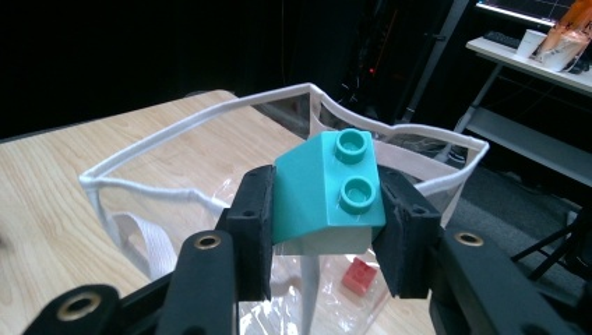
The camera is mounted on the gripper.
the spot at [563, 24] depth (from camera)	113 centimeters
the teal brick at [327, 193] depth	8 centimeters
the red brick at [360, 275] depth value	36 centimeters
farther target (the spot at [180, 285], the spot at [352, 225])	The spot at [352, 225]
